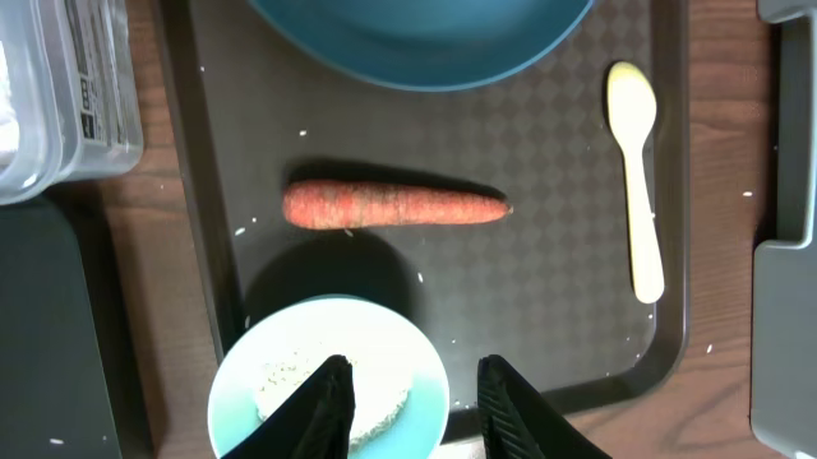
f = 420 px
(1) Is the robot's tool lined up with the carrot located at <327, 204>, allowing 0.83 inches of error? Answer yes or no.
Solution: No.
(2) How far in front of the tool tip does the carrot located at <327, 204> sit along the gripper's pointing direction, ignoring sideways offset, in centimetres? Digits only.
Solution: 13.4
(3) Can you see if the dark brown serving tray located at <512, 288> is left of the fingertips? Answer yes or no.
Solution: No.
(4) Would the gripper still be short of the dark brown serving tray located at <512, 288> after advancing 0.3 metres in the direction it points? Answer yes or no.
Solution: No.
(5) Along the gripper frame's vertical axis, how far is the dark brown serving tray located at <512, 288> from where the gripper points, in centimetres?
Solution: down: 8.1
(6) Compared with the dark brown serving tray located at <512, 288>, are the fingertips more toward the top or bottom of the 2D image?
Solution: Bottom.
